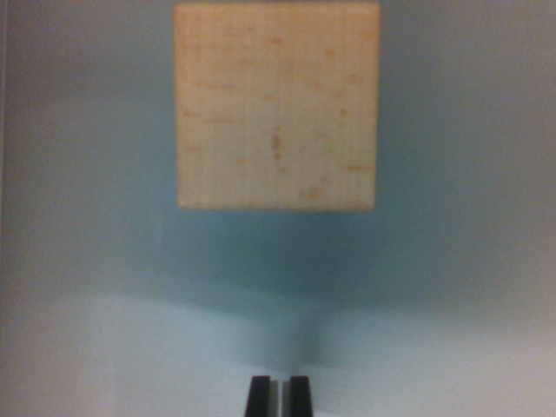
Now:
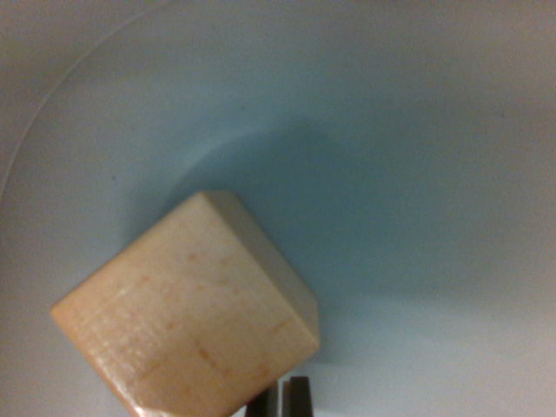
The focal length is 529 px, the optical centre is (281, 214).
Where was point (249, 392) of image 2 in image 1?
moved
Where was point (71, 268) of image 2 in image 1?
out of view
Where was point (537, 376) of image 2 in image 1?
out of view
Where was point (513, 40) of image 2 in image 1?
out of view
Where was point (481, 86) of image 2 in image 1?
out of view
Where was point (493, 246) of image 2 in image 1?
out of view
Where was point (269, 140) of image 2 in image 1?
out of view
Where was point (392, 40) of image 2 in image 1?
out of view
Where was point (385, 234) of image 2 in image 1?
out of view
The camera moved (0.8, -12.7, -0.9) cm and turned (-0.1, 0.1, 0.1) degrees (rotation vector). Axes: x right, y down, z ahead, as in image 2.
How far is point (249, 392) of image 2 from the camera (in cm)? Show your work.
Same point in image 1: it moved, so can't triangulate
Depth ≈ 12.4 cm
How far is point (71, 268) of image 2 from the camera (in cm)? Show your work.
Same point in image 1: out of view, so can't triangulate
Depth ≈ 15.9 cm
